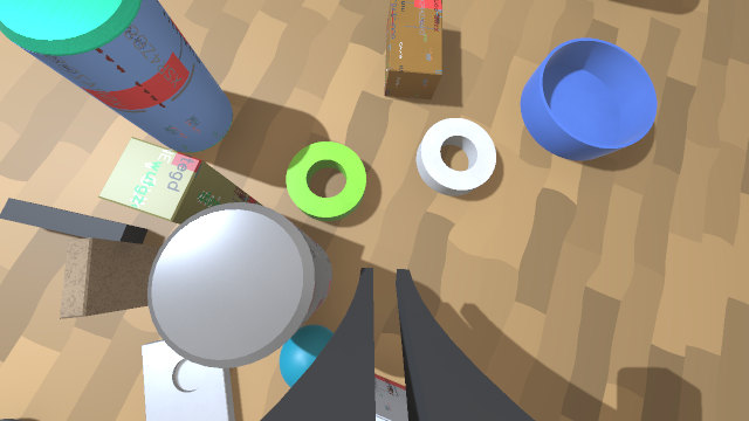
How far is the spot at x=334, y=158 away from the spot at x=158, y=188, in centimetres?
~13 centimeters
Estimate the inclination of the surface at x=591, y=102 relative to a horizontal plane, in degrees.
~0 degrees
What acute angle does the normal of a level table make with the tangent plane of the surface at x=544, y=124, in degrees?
~3 degrees
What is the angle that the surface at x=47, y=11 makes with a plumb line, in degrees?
~90 degrees
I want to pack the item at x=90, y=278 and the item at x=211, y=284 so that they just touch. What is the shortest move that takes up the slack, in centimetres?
~4 centimeters
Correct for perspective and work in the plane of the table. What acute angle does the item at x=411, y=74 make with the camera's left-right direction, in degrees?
~88 degrees
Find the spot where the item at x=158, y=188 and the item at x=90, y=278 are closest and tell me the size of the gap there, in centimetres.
~2 centimeters
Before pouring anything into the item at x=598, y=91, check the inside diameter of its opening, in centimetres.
~10 centimeters
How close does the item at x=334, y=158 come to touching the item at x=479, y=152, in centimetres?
~5 centimeters
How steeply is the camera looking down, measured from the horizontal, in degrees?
~78 degrees
